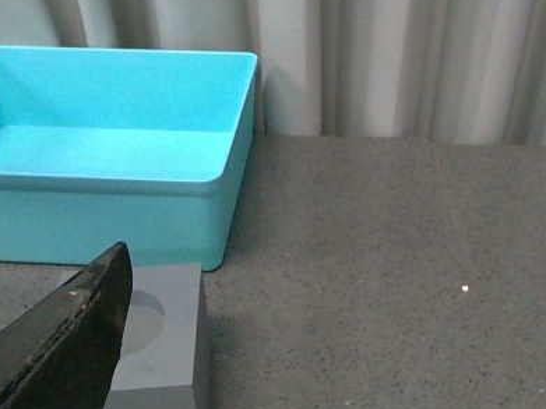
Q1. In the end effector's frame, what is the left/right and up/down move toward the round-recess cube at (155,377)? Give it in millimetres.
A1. Shift 85 mm to the left and 186 mm down.

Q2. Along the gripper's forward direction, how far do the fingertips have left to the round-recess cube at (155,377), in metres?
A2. Roughly 0.110 m ahead of the tips.

